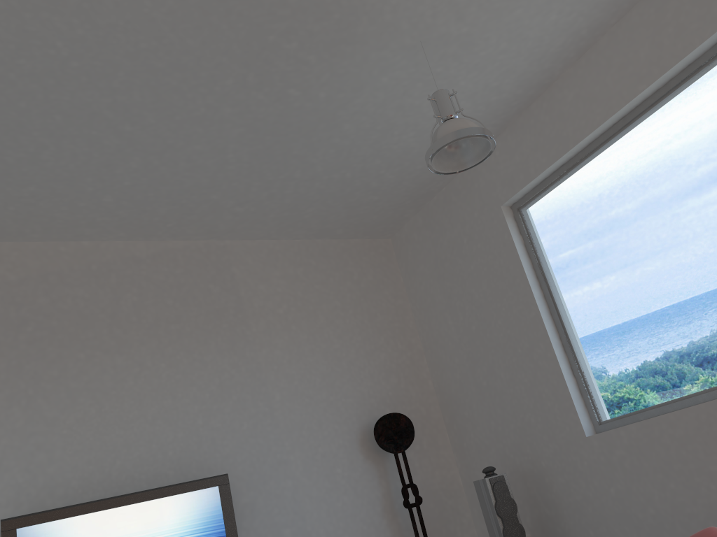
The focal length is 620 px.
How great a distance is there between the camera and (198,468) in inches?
174

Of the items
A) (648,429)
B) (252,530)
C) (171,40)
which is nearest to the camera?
(171,40)

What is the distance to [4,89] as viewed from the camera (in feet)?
10.4

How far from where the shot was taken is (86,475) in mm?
4095

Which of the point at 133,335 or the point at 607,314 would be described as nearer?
the point at 607,314

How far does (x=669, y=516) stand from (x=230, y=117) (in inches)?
141

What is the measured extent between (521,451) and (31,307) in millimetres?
3745

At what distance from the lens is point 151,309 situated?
4.78 m

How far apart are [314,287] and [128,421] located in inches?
75.8

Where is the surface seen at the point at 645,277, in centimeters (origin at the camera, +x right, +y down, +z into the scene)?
(181, 6, 393)

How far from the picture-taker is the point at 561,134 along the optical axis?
4302mm

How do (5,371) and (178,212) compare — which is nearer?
(5,371)

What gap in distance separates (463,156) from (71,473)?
321 centimetres

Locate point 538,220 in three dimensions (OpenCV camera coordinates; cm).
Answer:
(136, -36, 468)

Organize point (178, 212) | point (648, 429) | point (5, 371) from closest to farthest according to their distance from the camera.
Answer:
point (648, 429), point (5, 371), point (178, 212)

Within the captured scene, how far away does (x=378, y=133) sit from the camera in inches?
173

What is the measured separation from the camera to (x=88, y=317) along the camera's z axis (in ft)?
14.9

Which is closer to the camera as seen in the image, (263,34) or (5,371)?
(263,34)

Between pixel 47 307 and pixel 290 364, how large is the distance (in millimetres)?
1866

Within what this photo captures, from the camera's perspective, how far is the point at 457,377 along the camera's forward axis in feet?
17.6

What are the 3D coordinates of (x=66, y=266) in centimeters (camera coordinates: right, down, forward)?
(-218, -1, 463)

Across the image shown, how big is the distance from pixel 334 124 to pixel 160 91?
117cm

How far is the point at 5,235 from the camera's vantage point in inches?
175
